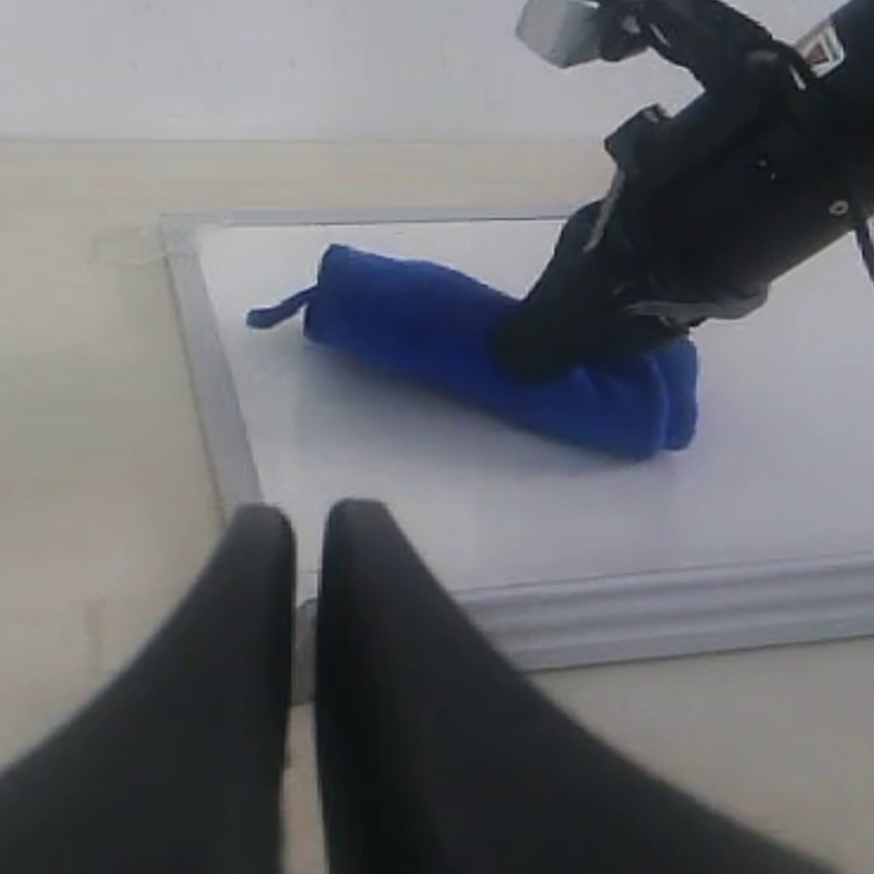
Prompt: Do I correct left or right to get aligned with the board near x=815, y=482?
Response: right

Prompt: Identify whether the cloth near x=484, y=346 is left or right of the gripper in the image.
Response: right

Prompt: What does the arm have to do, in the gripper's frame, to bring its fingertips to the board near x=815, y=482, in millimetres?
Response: right 186 mm, down 134 mm, forward 289 mm

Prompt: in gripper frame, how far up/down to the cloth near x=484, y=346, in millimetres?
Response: down 89 mm

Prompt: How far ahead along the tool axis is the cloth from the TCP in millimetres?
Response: 312 mm

